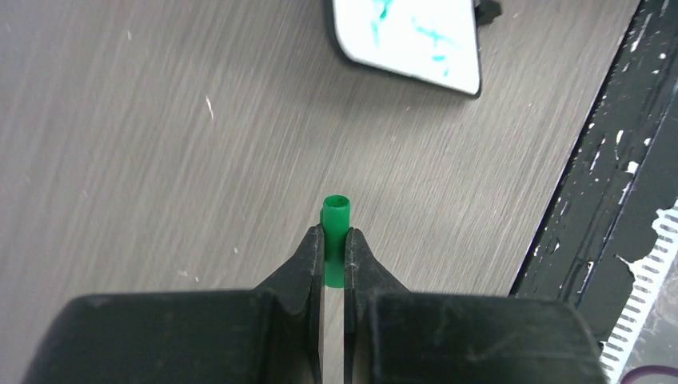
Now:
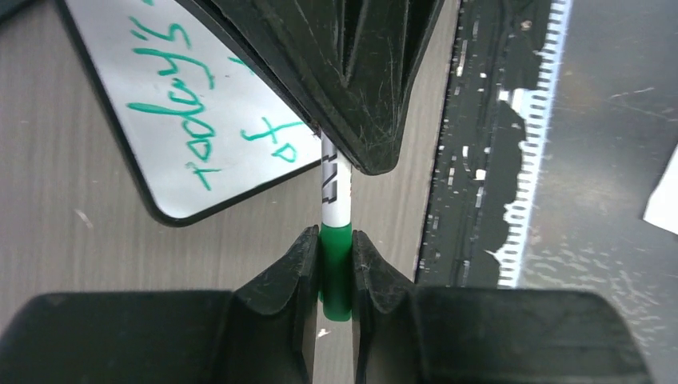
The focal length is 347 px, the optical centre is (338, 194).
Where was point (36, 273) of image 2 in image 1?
[153, 147]
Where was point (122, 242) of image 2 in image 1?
[236, 138]
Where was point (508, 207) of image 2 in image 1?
[660, 214]
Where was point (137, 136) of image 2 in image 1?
out of view
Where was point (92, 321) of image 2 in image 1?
on the gripper
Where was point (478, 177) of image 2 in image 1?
[629, 169]
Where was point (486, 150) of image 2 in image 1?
[646, 141]
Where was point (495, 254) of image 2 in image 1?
[631, 264]
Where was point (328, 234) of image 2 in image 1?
moved
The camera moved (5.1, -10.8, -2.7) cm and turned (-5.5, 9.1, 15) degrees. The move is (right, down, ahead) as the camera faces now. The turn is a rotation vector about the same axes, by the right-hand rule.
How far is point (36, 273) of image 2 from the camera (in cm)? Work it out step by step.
Same point in image 1: (153, 147)
Lens distortion: small
With the camera's turn undone = (153, 147) rotated by (5.5, -9.1, -15) degrees = (61, 170)
Disparity in y = 170 - 273 = -103 px
Pixels from centre = 170 - 194 = -24 px
Depth = (focal length × move down - pixels from centre × move ahead) / disparity = (347 × (-10.8) - (-24) × (-2.7)) / (-103) = (-3747.6 - 64.8) / (-103) = -3812.4 / (-103) = 37.0 cm
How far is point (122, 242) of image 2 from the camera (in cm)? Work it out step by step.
Same point in image 1: (236, 138)
Lens distortion: small
With the camera's turn undone = (236, 138) rotated by (5.5, -9.1, -15) degrees = (154, 137)
Disparity in y = 137 - 242 = -105 px
Pixels from centre = 137 - 194 = -57 px
Depth = (focal length × move down - pixels from centre × move ahead) / disparity = (347 × (-10.8) - (-57) × (-2.7)) / (-105) = (-3747.6 - 153.9) / (-105) = -3901.5 / (-105) = 37.2 cm
